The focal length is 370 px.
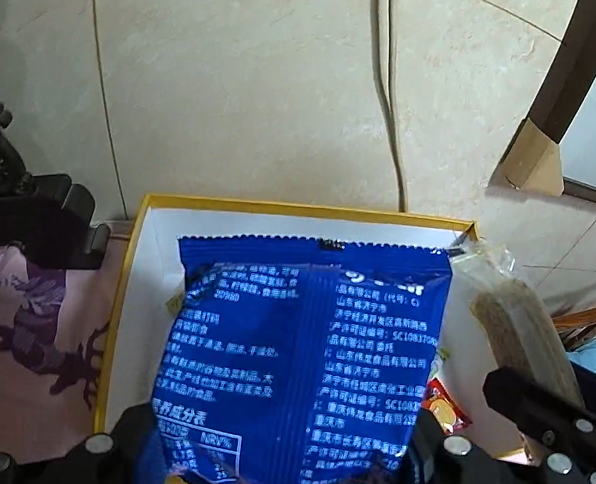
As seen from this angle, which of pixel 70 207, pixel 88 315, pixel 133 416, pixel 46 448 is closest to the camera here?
pixel 133 416

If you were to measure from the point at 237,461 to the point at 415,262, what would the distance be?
7.7 cm

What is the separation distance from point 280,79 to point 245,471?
33.0 cm

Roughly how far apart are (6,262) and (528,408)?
0.50m

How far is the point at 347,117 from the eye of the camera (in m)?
0.37

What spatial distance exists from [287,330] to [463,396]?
32.5 centimetres

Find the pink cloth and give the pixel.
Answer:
(26, 377)

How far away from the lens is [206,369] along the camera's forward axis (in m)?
0.09

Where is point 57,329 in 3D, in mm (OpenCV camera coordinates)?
(-249, 86, 315)

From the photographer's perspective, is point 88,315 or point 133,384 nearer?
point 133,384

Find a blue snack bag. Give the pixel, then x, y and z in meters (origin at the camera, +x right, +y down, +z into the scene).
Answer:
(306, 371), at (0.002, 0.031, 0.085)

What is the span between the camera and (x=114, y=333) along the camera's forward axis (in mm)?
219

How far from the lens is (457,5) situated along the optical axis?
0.27 meters

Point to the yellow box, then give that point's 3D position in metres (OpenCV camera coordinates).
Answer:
(133, 268), at (-0.127, 0.019, 0.264)

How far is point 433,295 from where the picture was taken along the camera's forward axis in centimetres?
9.9

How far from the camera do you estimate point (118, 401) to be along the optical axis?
21.0 centimetres

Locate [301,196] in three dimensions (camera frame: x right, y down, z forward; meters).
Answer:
(0.005, -0.055, 0.446)

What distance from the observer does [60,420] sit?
256 mm

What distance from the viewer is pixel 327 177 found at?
0.43 m

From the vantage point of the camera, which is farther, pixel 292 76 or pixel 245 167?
pixel 245 167
